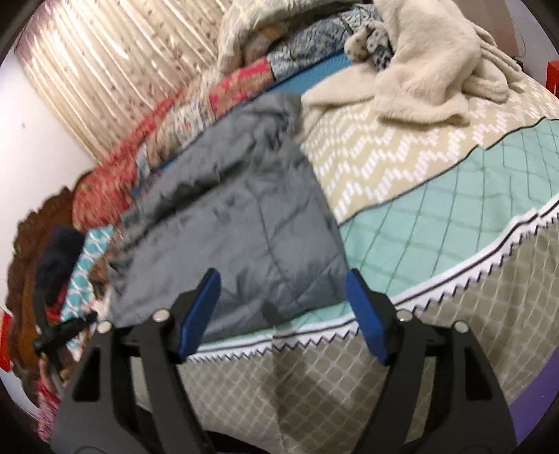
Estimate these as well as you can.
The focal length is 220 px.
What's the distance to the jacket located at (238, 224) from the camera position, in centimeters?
21.0

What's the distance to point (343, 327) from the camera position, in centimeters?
12.7

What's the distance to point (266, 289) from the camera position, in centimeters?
15.7

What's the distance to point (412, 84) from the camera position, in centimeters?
17.5

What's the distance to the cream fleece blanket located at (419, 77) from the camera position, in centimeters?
16.6

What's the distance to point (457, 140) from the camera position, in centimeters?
14.1

